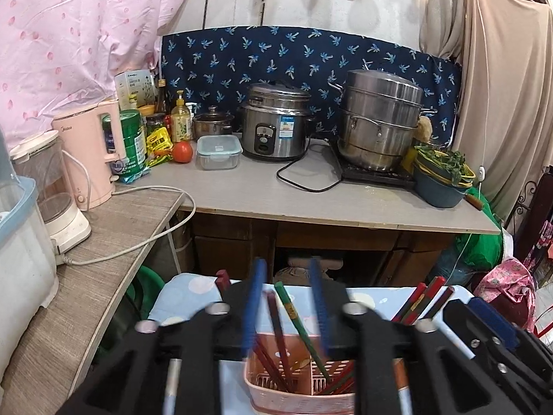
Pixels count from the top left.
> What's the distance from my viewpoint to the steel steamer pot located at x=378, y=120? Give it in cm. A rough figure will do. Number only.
66
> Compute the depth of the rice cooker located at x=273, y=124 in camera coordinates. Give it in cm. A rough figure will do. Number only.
75
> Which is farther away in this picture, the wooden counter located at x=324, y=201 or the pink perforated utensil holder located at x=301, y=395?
wooden counter
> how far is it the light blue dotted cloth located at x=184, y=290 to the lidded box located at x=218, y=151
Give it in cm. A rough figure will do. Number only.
45
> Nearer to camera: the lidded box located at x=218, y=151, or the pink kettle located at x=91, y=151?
pink kettle
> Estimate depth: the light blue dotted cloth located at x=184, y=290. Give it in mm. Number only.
393
